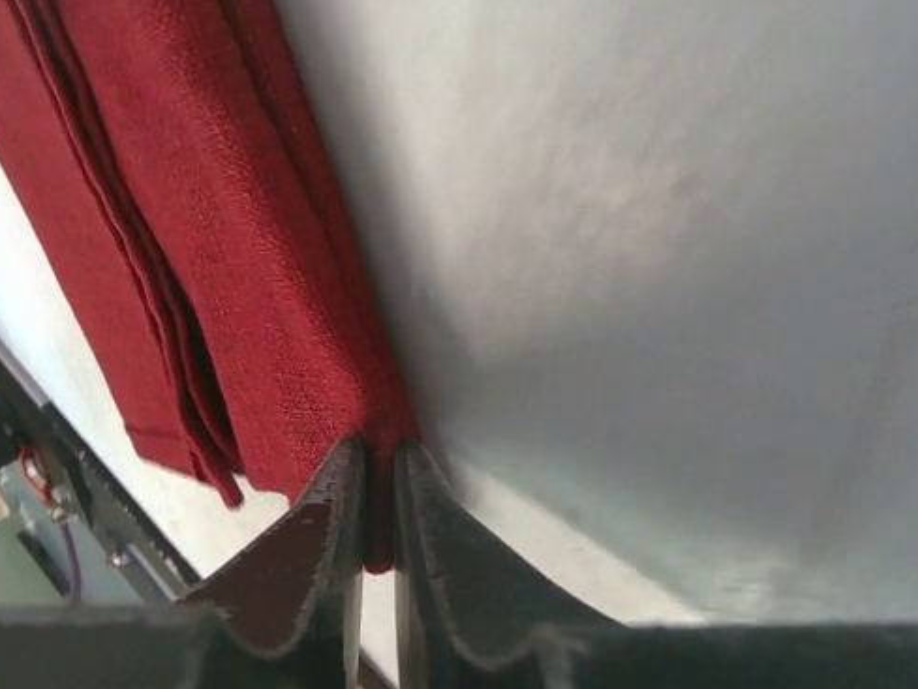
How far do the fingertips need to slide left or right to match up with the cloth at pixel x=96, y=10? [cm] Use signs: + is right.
-5.2
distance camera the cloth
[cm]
14.7
